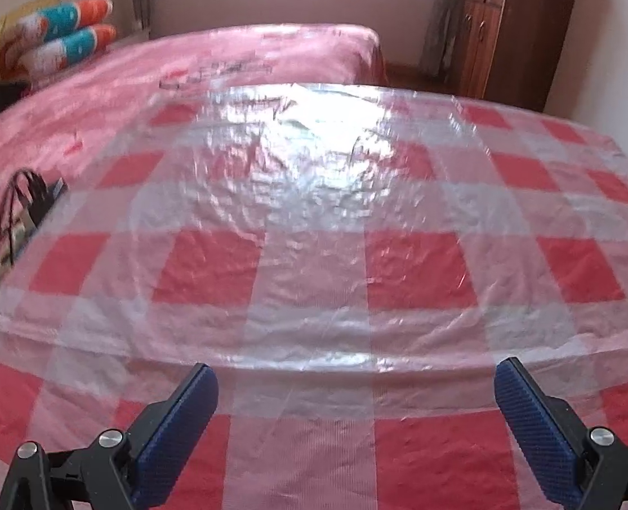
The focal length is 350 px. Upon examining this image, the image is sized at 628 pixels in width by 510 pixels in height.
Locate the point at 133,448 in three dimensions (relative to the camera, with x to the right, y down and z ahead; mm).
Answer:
(-45, 45, 65)

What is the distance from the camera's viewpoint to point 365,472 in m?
0.108

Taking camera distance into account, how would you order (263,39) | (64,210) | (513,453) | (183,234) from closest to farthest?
(513,453)
(183,234)
(64,210)
(263,39)

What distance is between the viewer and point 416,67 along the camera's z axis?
2.189m

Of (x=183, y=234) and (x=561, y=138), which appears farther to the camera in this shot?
(x=561, y=138)

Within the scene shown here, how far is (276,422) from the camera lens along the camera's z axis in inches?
4.90

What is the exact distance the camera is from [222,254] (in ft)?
0.624

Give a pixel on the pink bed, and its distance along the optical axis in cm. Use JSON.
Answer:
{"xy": [248, 54], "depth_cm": 89.4}

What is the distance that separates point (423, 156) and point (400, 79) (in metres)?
2.234

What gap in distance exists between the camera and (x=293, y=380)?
13.7 centimetres

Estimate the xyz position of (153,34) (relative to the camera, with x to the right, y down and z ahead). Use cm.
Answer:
(-139.6, -182.8, 223.2)

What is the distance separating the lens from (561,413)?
2.58 inches

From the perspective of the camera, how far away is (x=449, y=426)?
4.63 inches

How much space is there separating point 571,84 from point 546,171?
49.06 inches

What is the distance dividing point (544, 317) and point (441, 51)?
246.7 centimetres

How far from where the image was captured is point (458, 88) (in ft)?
5.617

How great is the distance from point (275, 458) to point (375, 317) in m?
0.078

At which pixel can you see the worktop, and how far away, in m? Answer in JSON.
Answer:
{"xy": [304, 260], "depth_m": 0.185}

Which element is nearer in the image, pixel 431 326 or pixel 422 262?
pixel 431 326
